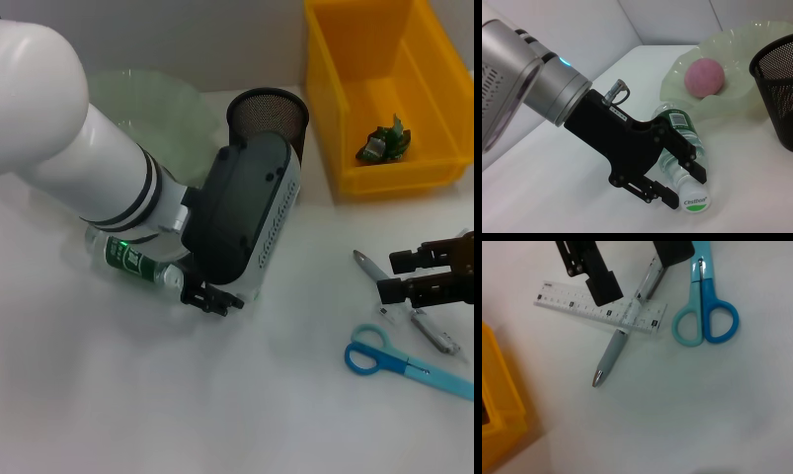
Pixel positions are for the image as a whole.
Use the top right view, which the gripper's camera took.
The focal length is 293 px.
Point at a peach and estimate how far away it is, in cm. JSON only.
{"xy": [705, 77], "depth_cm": 47.2}
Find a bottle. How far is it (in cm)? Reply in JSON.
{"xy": [678, 123], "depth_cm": 39.1}
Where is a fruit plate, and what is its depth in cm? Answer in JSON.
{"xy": [734, 48], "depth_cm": 52.6}
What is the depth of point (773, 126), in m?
0.34
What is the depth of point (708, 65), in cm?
47.6
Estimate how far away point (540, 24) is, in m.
0.79
